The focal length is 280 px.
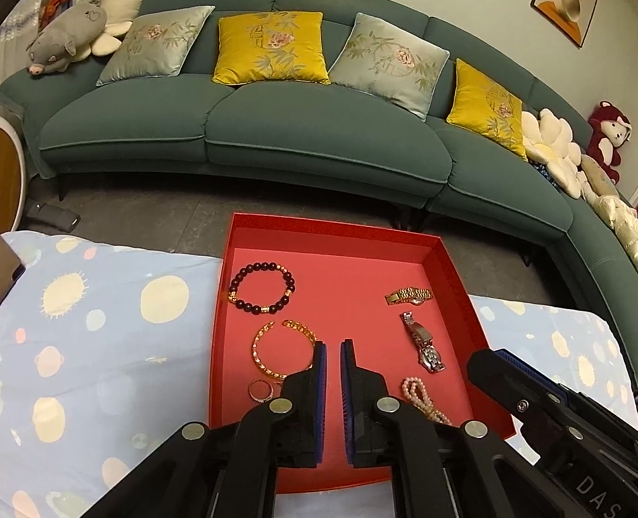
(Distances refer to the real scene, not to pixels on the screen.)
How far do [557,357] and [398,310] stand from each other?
0.917 feet

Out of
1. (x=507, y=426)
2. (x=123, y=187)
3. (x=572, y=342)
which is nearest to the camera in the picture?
(x=507, y=426)

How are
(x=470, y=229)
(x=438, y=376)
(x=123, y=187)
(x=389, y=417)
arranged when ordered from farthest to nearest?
1. (x=470, y=229)
2. (x=123, y=187)
3. (x=438, y=376)
4. (x=389, y=417)

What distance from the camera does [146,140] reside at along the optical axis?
622mm

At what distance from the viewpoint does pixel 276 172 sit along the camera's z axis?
75.4 cm

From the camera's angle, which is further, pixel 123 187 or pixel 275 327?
pixel 123 187

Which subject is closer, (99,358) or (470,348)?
(99,358)

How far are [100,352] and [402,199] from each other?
2.804 ft

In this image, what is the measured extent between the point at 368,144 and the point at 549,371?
65.2 cm

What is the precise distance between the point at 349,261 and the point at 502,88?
4.289 ft

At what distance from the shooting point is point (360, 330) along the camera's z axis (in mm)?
265

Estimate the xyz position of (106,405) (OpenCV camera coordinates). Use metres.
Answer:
(-0.178, 0.114, 0.159)

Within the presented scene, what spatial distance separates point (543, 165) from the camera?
93.2cm

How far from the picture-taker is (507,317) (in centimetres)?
31.7

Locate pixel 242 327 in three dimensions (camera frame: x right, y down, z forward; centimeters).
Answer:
(-6.9, 5.9, 23.9)

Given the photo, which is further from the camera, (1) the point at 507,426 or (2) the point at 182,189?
(2) the point at 182,189

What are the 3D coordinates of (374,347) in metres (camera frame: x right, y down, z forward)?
(0.053, 0.084, 0.254)

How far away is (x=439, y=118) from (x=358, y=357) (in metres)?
1.147

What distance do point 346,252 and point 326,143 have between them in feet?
1.512

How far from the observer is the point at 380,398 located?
0.080 meters

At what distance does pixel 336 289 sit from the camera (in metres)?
0.293

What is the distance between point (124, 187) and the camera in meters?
0.914

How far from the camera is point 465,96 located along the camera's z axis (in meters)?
0.927
